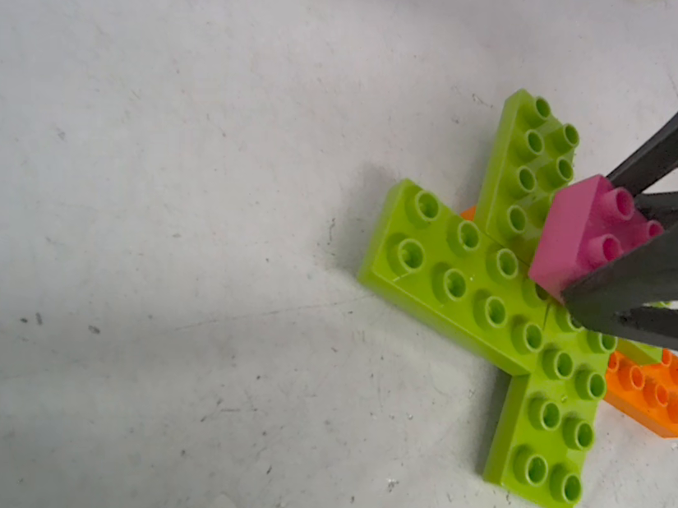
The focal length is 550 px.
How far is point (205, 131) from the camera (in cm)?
14.8
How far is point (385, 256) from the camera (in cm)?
15.2
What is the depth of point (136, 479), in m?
0.120
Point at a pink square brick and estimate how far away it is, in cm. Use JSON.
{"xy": [592, 229], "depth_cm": 16.1}
